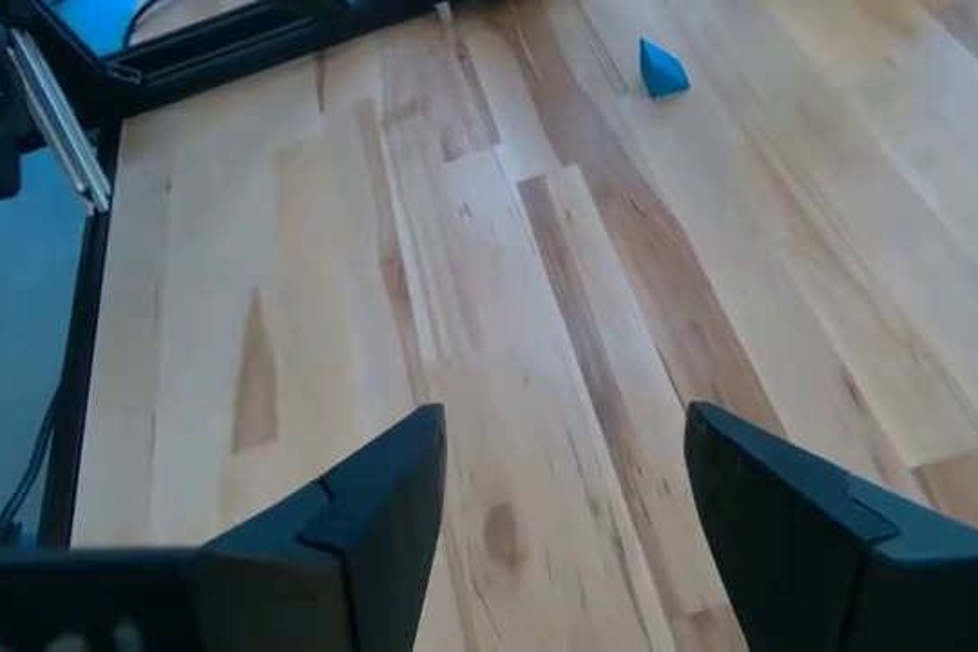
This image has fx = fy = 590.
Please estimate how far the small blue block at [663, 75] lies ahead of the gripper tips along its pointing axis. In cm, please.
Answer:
34.6 cm
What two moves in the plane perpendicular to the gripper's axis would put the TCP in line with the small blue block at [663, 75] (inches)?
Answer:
right 3.5 in; up 3.0 in
